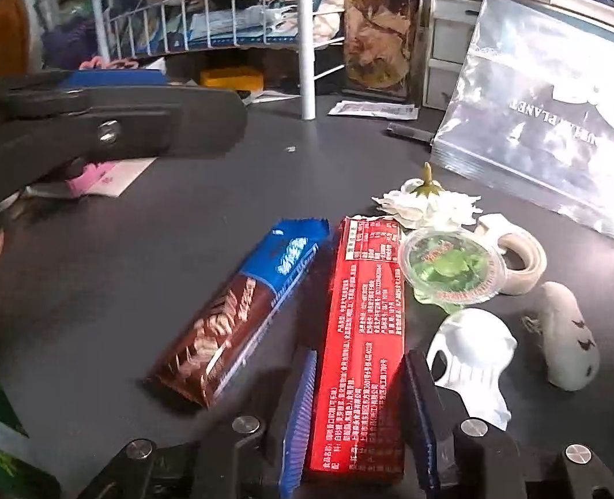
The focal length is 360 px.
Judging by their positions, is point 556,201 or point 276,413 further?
point 556,201

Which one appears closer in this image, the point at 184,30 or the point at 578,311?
the point at 578,311

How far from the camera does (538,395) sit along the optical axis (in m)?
0.111

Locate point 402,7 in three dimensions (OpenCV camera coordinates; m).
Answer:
(0.086, -0.247, 0.288)

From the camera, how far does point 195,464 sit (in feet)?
0.207

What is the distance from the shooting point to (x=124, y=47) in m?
0.392

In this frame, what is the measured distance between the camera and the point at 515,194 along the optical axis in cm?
21.3

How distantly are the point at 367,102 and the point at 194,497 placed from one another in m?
0.373

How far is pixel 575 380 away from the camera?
0.328 ft

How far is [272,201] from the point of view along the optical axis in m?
0.224

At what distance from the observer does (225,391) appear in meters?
0.131

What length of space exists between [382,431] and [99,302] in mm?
161

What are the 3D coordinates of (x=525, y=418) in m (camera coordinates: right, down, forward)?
(0.082, 0.065, 0.105)

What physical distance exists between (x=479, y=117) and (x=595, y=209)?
109 mm

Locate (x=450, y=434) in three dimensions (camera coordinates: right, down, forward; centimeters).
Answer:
(3.3, 4.3, 7.0)

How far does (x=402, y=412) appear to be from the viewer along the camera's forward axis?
0.097 metres

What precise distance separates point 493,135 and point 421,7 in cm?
17.0

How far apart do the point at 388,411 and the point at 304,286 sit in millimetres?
81

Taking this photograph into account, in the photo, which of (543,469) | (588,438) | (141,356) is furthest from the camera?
(141,356)

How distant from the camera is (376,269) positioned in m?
0.145

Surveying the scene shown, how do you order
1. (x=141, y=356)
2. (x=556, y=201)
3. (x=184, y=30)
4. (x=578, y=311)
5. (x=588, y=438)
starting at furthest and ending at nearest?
(x=184, y=30) > (x=556, y=201) > (x=141, y=356) > (x=578, y=311) > (x=588, y=438)

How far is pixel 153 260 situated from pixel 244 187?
8.1cm

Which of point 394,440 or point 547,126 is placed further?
point 547,126
